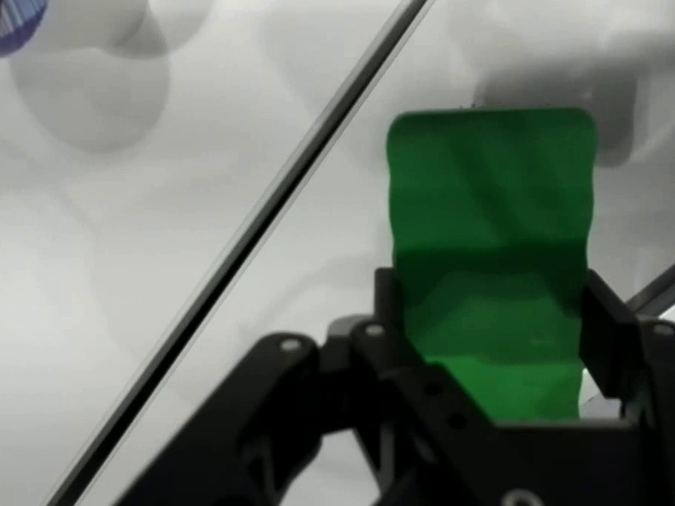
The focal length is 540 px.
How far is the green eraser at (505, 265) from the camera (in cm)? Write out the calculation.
Physical span ≈ 5.6 cm
Edges: (394, 267), (587, 264)
Span in pixels = √((587 − 394)² + (267 − 264)²) = 193 px
Distance from the camera = focal length × physical span / span in pixels = 540 × 5.6 / 193 = 15.7 cm
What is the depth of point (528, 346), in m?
0.165
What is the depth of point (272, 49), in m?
0.239
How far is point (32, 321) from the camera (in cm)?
32.4
